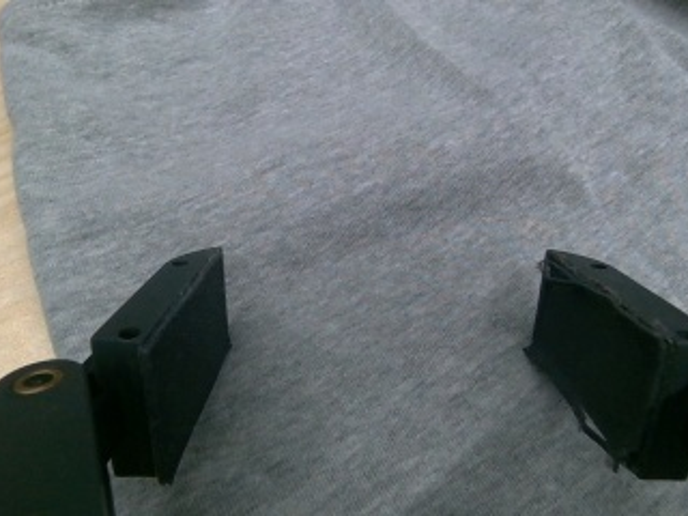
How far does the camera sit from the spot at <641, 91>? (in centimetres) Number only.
12.8

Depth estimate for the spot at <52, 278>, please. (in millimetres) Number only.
101

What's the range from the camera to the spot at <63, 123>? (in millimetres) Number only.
126

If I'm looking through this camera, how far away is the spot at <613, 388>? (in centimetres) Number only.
7.2

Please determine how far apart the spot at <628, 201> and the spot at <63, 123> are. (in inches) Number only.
6.0

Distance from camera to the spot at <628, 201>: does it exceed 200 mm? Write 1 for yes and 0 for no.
0

